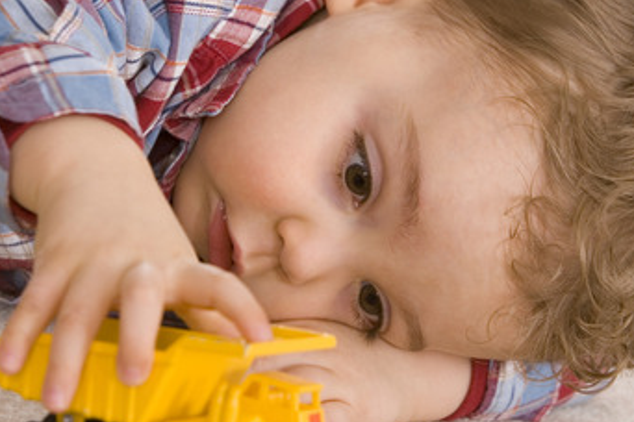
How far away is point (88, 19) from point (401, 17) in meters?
0.17

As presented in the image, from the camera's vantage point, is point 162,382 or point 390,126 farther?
point 390,126

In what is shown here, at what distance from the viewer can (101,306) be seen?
606 mm

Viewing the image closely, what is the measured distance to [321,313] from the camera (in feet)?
2.62

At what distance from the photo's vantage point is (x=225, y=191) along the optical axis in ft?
2.63

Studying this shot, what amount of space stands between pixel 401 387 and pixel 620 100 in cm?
19

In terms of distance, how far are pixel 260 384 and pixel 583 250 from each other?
0.73ft

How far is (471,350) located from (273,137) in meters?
0.15

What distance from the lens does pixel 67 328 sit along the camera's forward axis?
23.6 inches

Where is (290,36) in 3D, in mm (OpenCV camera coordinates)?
(-15, -98, 880)

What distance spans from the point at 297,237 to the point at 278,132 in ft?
0.20

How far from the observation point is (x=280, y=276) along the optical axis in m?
0.78

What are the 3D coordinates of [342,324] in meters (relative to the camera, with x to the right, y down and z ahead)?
(0.01, 0.06, 0.82)

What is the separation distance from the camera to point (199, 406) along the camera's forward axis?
0.62 m

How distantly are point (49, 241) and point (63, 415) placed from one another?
0.07 meters

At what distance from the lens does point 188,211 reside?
83 centimetres

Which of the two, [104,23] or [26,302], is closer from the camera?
[26,302]

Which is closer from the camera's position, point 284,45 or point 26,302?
point 26,302

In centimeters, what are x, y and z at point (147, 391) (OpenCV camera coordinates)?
(-6, 7, 60)

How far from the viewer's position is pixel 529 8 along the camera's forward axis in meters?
0.84

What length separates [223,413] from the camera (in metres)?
0.60
